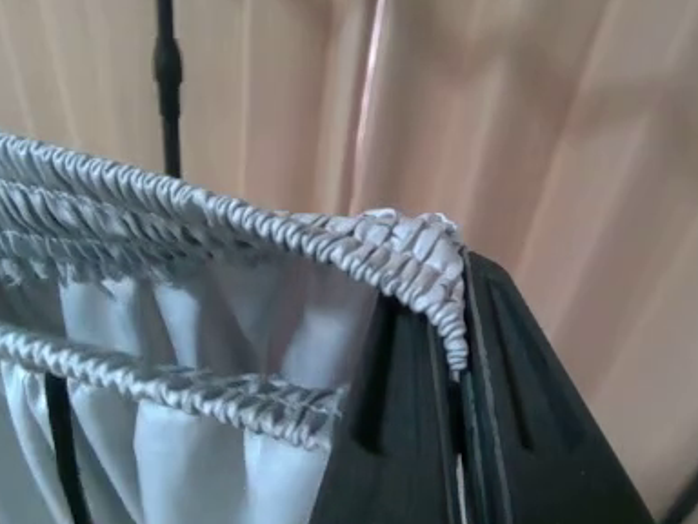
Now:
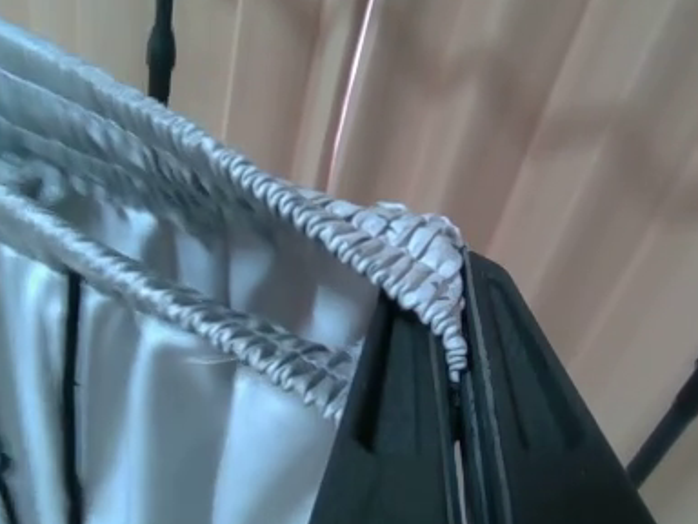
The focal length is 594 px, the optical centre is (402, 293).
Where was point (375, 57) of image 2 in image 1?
[392, 43]
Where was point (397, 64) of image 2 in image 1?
[416, 49]
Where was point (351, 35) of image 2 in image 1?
[366, 21]
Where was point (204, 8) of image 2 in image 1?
[212, 3]
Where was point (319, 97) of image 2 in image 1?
[336, 89]
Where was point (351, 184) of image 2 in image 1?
[377, 185]
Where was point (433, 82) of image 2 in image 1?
[456, 66]
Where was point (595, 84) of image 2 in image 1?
[635, 57]
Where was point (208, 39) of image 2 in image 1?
[218, 36]
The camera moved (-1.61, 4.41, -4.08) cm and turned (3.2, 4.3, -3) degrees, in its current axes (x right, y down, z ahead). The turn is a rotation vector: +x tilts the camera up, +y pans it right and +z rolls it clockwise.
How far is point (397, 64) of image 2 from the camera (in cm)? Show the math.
Match in image 1: (416, 49)
Lens distortion: small
Without the rotation = (416, 49) rotated by (-3.2, -4.3, 3) degrees = (383, 87)
Shift in y = 87 - 64 = 23 px
Pixels from centre = 87 - 293 = -206 px
Depth = (focal length * move down - pixels from centre * move ahead) / shift = (594 * 4.41 - (-206) * (-4.08)) / 23 = (2619.54 - 840.48) / 23 = 1779.06 / 23 = 77.4 cm
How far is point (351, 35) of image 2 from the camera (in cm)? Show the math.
Match in image 1: (366, 21)
Lens distortion: small
Without the rotation = (366, 21) rotated by (-3.2, -4.3, 3) degrees = (336, 56)
Shift in y = 56 - 35 = 21 px
Pixels from centre = 56 - 293 = -237 px
Depth = (focal length * move down - pixels from centre * move ahead) / shift = (594 * 4.41 - (-237) * (-4.08)) / 21 = (2619.54 - 966.96) / 21 = 1652.58 / 21 = 78.7 cm
